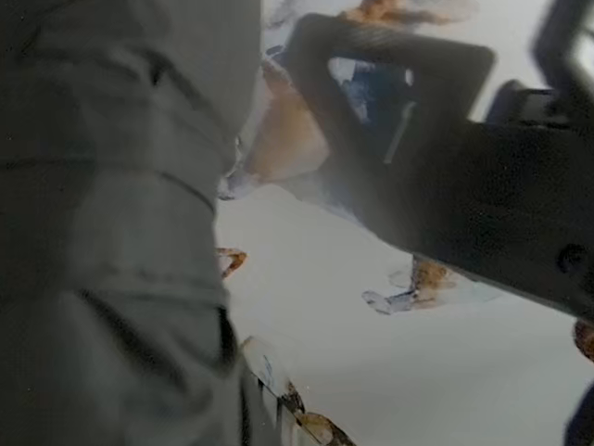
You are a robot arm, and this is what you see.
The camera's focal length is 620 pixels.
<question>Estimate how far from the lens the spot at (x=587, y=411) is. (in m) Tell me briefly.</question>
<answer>Somewhere near 0.204 metres.</answer>
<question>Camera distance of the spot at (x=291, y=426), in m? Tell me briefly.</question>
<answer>About 0.756 metres.</answer>
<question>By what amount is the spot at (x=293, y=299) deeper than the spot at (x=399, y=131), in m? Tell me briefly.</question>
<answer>The spot at (x=293, y=299) is farther by 0.516 metres.</answer>
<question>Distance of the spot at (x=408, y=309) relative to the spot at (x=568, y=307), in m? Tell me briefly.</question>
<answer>That's roughly 0.519 metres.</answer>
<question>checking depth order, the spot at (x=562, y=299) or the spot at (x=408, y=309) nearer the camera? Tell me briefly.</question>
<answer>The spot at (x=562, y=299), it seems.</answer>
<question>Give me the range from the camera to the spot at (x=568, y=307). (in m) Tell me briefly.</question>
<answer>0.205 metres or so.</answer>
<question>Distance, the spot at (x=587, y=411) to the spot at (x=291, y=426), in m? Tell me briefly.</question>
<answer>They're about 0.582 metres apart.</answer>
